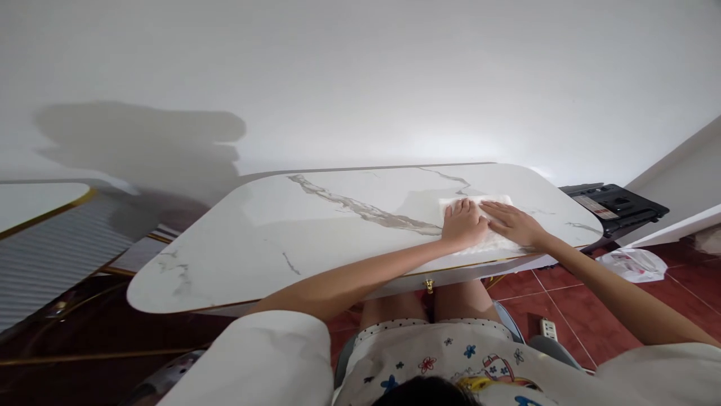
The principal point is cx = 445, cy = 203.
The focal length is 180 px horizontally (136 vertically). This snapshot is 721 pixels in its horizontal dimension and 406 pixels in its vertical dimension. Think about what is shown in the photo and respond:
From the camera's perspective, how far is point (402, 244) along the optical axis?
33.0 cm

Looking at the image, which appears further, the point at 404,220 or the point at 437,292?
the point at 437,292

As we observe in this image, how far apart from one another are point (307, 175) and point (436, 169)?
37.0cm

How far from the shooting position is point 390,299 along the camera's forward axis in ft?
1.526

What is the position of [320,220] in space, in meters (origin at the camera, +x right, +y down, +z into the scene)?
(-0.255, 0.046, 0.366)

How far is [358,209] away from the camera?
404 millimetres

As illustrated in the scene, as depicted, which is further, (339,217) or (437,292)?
(437,292)

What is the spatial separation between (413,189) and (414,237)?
192 millimetres

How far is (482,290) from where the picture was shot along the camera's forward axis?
539 millimetres

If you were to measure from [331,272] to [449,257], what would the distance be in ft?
0.569

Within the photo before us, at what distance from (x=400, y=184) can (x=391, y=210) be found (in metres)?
0.122

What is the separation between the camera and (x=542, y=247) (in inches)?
12.14

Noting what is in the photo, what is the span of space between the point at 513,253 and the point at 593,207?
67.5 centimetres

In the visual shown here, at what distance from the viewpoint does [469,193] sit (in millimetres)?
479

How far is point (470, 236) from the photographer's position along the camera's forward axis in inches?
11.62

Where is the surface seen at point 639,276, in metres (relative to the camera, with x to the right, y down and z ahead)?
(1.052, 0.528, 0.975)

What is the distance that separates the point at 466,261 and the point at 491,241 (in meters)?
0.064

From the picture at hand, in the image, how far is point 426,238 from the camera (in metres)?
0.345

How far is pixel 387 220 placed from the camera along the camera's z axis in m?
0.377

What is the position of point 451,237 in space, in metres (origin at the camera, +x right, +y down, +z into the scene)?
(0.009, 0.074, 0.293)
